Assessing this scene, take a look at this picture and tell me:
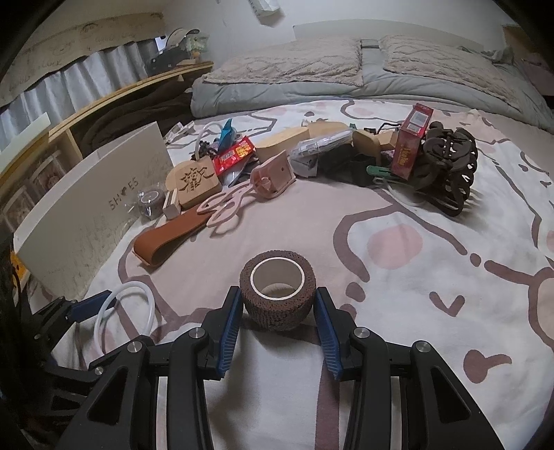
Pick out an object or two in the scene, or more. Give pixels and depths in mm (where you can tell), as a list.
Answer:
- soft bandage roll [278,294]
- bed [450,242]: 130 mm

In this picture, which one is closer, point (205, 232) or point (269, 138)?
point (205, 232)

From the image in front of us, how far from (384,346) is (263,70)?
974 mm

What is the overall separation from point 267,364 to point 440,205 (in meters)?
0.199

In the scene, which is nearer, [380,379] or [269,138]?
[380,379]

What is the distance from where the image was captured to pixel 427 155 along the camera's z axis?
139 mm

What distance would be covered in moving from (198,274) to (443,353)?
189mm

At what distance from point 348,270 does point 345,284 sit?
0.012 meters

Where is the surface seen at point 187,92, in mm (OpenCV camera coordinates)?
(-435, -698, 776)

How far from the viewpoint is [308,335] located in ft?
0.376

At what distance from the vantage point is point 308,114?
444mm

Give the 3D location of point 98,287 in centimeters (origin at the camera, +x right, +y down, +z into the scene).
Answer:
(-22.1, 5.9, 18.8)

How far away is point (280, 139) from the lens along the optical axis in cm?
26.8

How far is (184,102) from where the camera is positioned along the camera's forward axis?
2.490 ft

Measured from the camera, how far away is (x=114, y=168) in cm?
22.5

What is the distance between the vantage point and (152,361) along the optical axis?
6.3 cm

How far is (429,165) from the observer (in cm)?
14.5
